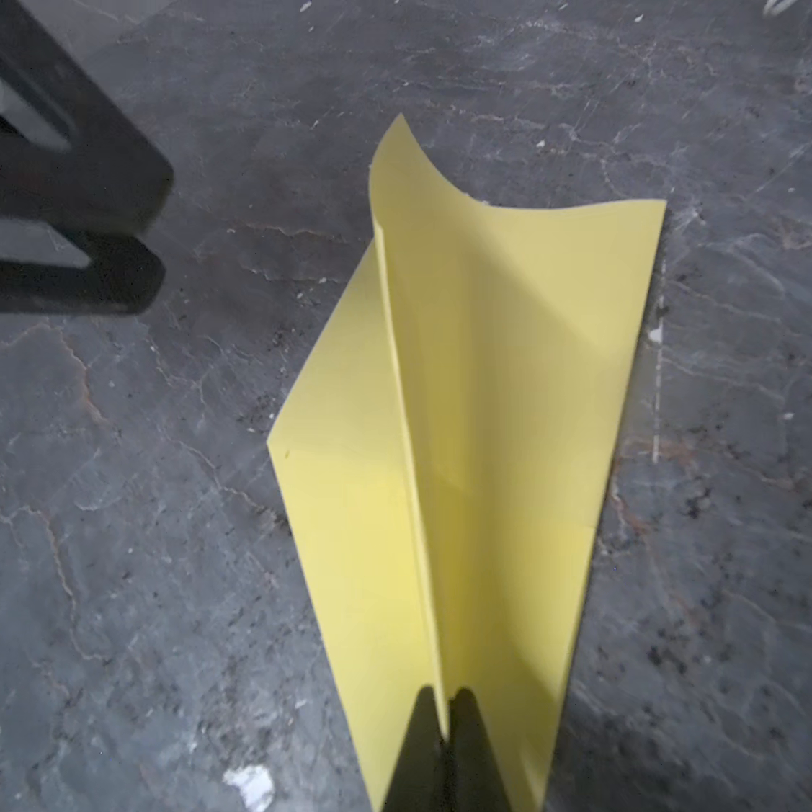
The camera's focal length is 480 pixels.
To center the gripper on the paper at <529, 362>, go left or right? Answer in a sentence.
To line up with the paper at <529, 362>, the gripper must shift right.

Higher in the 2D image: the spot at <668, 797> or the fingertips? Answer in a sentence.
In the 2D image, the fingertips appear higher than the spot at <668, 797>.

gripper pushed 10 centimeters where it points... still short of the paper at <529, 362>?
No

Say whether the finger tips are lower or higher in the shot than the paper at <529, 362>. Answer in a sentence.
The finger tips are lower in the shot.

